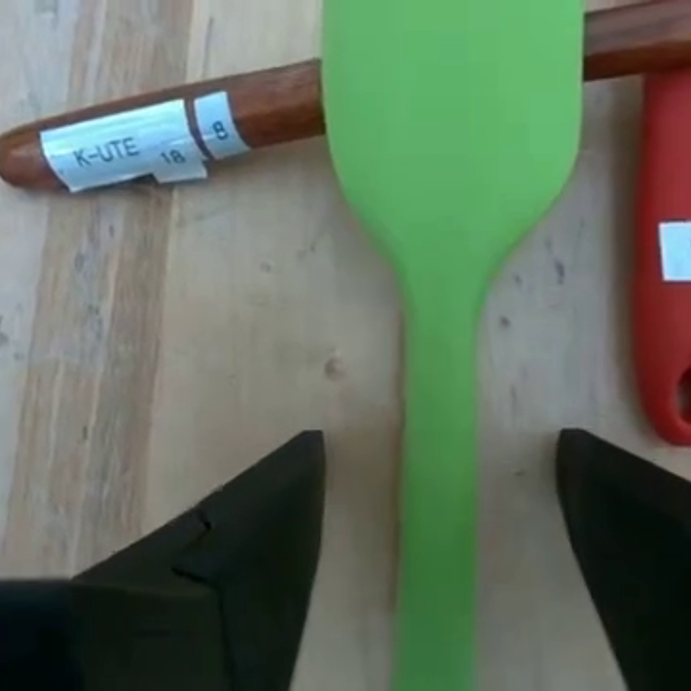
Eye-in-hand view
**Question:** How much higher or lower than the tool line is the green spatula, as seen by the wrist camera? (Unit: centimetres)
**Answer:** Up by 6.2 cm.

**Question:** how far away is the green spatula from the camera in this shot
(Unit: centimetres)
**Answer:** Around 9.1 cm.

